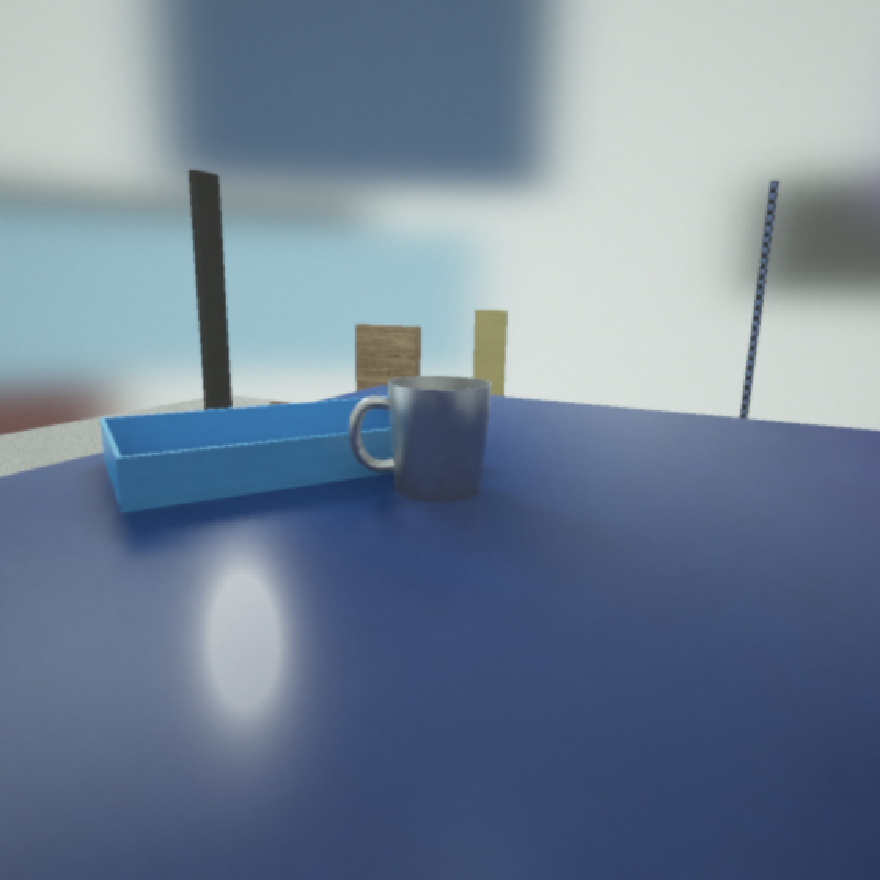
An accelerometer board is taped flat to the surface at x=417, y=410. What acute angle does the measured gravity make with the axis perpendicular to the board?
Around 87°.
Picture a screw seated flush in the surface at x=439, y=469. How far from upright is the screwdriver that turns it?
Around 85°.
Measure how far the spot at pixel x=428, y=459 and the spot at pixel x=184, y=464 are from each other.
Around 18.6 centimeters.
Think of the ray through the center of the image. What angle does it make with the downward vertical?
Around 77°.
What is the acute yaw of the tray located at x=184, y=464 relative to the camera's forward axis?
Around 58°.
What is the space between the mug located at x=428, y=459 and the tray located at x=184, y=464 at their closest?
Around 2.1 centimeters.
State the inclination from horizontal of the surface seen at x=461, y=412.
Around 87°.
